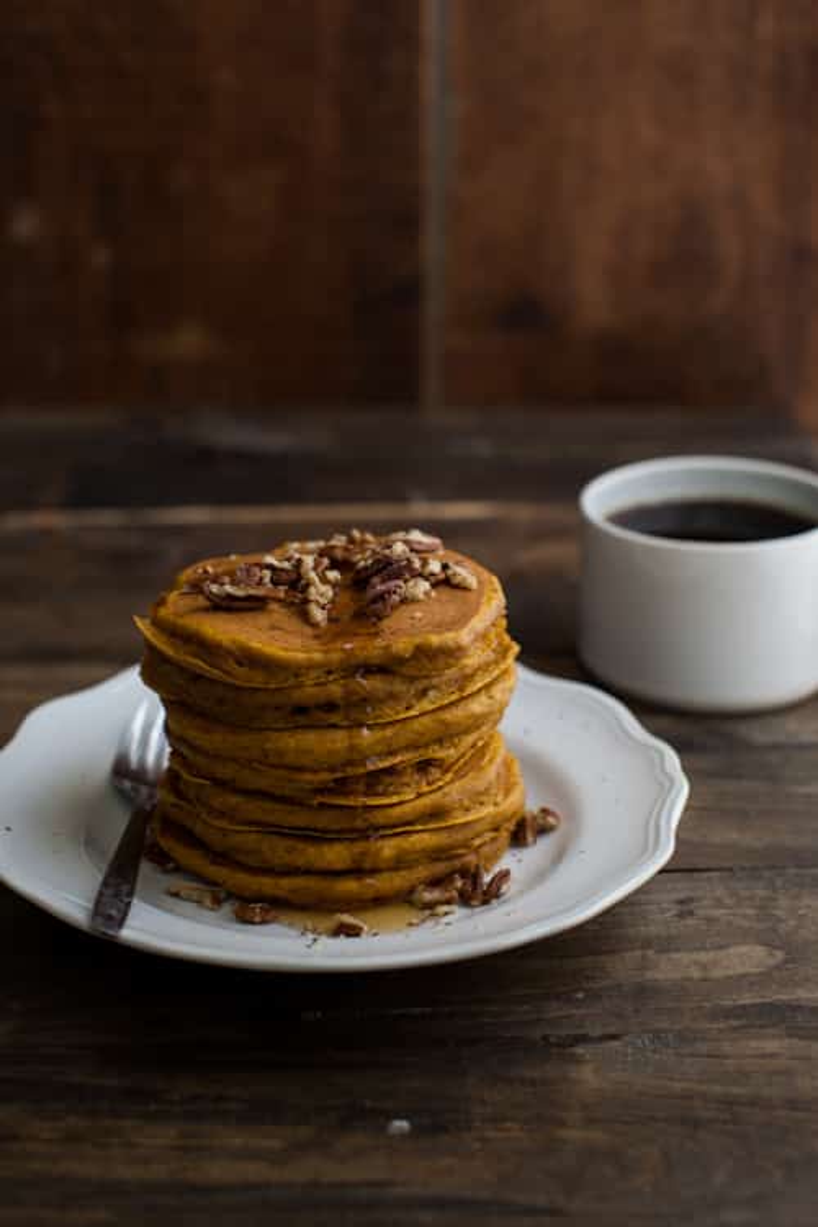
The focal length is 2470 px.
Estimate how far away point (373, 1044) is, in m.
0.696
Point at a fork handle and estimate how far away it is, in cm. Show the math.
Position in the image: (121, 876)
Endpoints: (102, 936), (144, 805)
Span in the image = √((144 − 102)² + (936 − 805)²) = 138 px
True span ≈ 4.1 cm
Depth = focal length × true span ÷ span in the image = 2470 × 4.1 ÷ 138 = 73.4 cm
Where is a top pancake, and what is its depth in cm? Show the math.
Position in the image: (321, 647)
Endpoints: (144, 637), (501, 614)
Span in the image = √((501 − 144)² + (637 − 614)²) = 358 px
True span ≈ 10.7 cm
Depth = focal length × true span ÷ span in the image = 2470 × 10.7 ÷ 358 = 73.8 cm
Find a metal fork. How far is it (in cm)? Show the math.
Position in the image: (143, 799)
Endpoints: (108, 936), (152, 697)
Span in the image = √((152 − 108)² + (936 − 697)²) = 243 px
True span ≈ 8.0 cm
Depth = focal length × true span ÷ span in the image = 2470 × 8.0 ÷ 243 = 81.3 cm
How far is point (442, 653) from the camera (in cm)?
73.1
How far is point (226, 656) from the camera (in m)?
0.728
